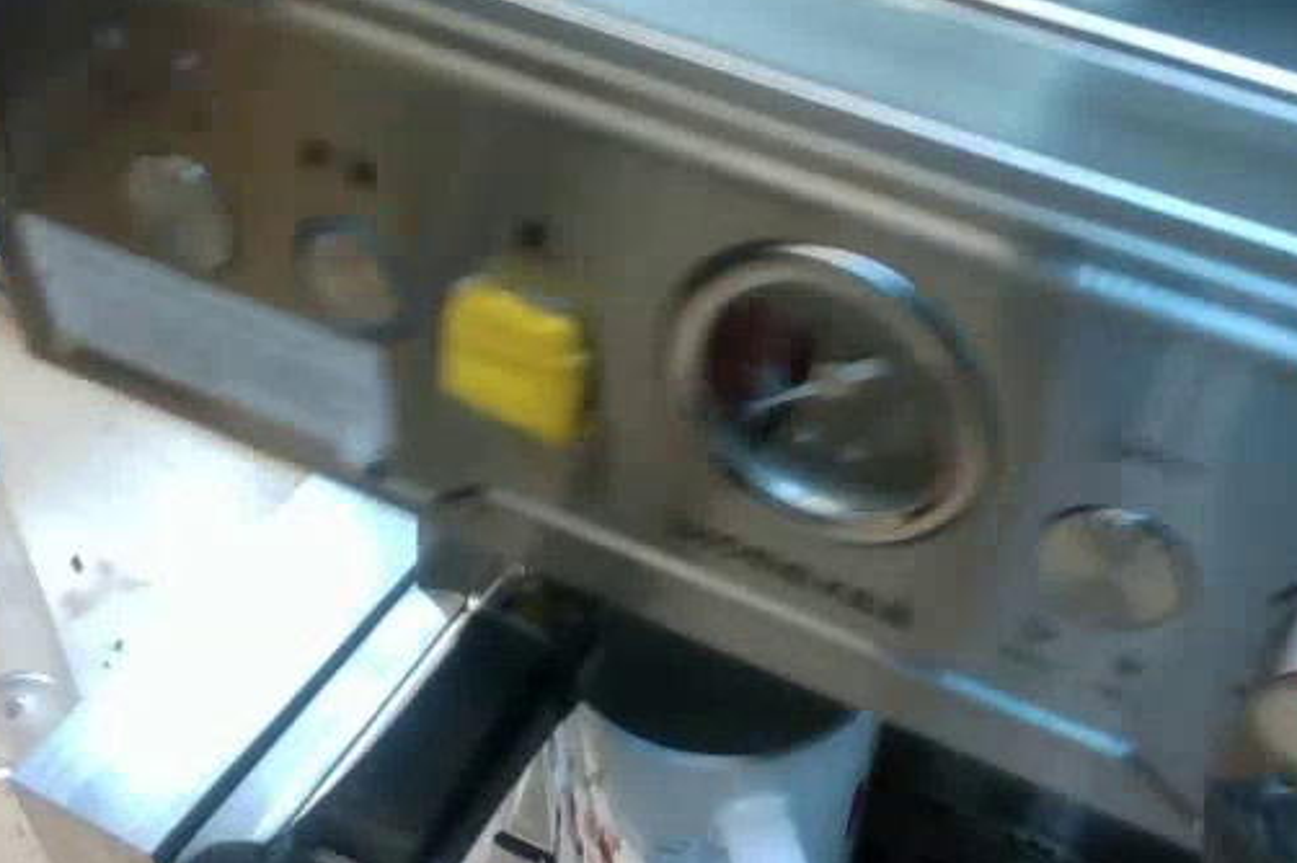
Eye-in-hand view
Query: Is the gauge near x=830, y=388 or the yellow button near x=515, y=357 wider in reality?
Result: gauge
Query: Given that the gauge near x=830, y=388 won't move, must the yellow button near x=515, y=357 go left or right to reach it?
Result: right
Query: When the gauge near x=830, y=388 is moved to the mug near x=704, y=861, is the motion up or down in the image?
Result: down
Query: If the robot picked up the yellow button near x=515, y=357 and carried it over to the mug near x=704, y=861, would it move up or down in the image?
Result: down
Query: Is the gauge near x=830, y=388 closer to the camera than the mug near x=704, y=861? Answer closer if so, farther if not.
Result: closer
